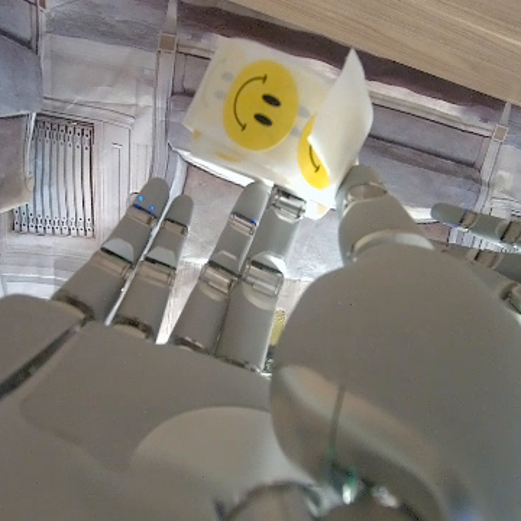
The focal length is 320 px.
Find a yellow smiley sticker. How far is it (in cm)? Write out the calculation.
Location: (261, 106)
Edges: (227, 94), (296, 117)
Span in the image = sqrt((296 - 227)**2 + (117 - 94)**2) = 73 px
Real span ~ 2.7 cm
Distance = focal length * real span / span in the image = 320 * 2.7 / 73 = 11.8 cm
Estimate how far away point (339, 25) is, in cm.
45.4
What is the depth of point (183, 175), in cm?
55.4
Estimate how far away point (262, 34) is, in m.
0.493
